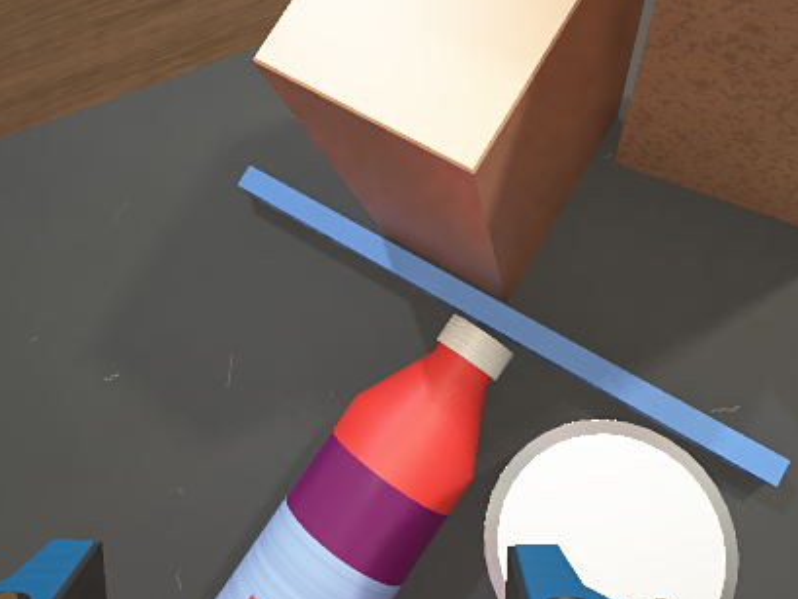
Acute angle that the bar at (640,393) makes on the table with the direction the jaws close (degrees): 31
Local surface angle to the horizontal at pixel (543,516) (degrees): 0
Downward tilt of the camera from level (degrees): 74
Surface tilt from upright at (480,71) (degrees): 90
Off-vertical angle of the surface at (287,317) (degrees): 90
